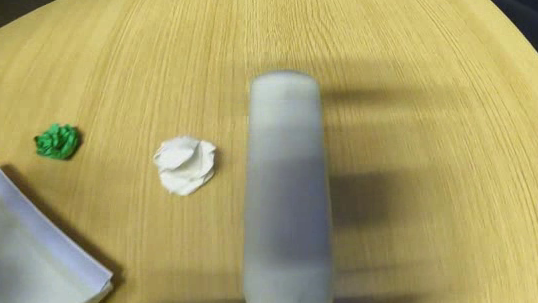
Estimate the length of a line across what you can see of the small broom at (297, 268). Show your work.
True size ≈ 3.3 cm
Edges: (243, 268), (332, 268)
Size in pixels = 332 - 243 = 89 px
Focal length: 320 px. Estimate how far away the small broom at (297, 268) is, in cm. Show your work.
Depth = focal length × true size / size in pixels = 320 × 3.3 / 89 = 11.9 cm
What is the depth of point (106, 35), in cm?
28.4
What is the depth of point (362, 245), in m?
0.176
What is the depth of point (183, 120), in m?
0.223
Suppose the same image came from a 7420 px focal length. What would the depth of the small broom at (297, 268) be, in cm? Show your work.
Depth = focal length × true size / size in pixels = 7420 × 3.3 / 89 = 275.1 cm
